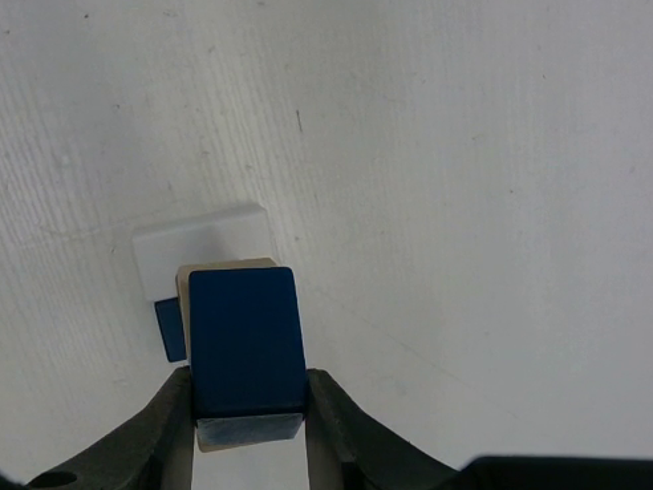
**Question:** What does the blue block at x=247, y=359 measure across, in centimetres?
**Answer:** 2.8 centimetres

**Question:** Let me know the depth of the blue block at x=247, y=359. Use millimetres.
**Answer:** 134 millimetres

